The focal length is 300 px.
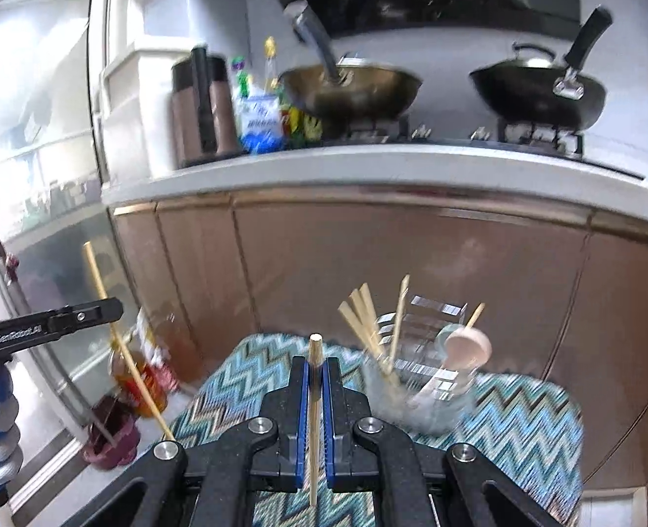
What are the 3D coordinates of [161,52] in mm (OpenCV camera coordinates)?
(-391, -535, 536)

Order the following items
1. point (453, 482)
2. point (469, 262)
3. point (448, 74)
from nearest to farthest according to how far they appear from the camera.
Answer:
1. point (453, 482)
2. point (469, 262)
3. point (448, 74)

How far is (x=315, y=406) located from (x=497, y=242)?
33.5cm

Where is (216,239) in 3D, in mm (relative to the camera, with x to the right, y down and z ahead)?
(-214, -50, 578)

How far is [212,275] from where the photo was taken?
62.9 cm

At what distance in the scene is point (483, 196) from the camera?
33.5 cm

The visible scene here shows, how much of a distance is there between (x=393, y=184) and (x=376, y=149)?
5.1 cm

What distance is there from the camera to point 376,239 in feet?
1.41

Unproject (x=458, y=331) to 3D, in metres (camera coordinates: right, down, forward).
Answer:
(0.137, 0.066, 0.280)

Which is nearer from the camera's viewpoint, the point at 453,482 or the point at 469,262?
the point at 453,482

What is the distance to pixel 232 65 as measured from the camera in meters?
0.66

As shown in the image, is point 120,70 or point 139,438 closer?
point 120,70

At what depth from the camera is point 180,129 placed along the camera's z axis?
1.858 feet

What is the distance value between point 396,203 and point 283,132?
0.49m

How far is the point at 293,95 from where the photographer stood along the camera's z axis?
59.5cm

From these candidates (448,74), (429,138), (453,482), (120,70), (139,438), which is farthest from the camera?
(139,438)

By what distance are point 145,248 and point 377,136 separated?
0.66 meters

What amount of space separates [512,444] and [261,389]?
394mm

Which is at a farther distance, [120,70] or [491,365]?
[120,70]

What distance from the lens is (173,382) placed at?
1.01 meters

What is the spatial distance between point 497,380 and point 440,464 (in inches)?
16.97

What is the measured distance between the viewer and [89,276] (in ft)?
2.93

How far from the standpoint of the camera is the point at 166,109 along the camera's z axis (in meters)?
0.59
